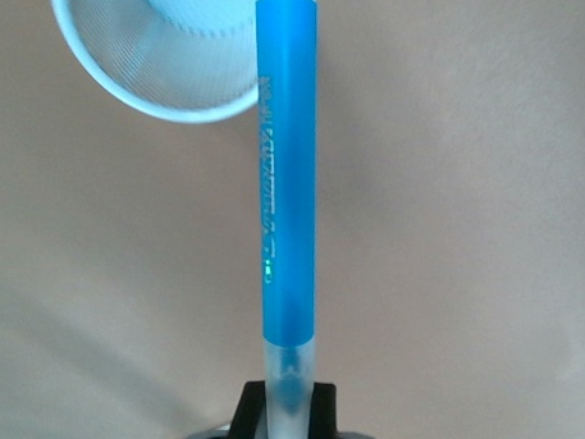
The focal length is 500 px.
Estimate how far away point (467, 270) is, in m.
0.428
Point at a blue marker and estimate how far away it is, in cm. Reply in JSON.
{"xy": [287, 7], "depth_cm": 10.9}
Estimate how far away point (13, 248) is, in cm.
37.6
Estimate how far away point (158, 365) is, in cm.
48.4
